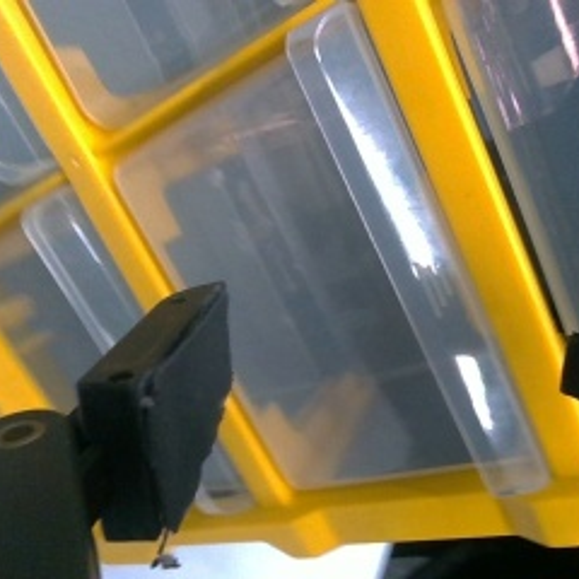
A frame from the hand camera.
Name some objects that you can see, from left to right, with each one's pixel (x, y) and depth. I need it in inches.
clear plastic drawer: [117, 59]; 5.1 in
clear plastic drawer: [363, 348]; 5.4 in

